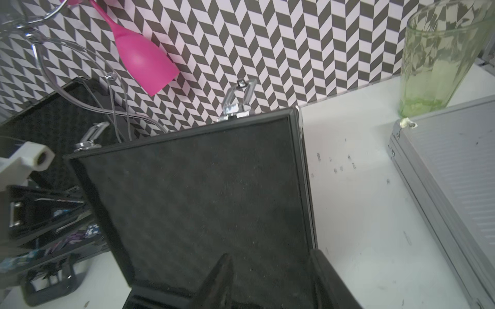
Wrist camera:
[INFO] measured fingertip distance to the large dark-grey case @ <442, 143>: 0.244 metres.
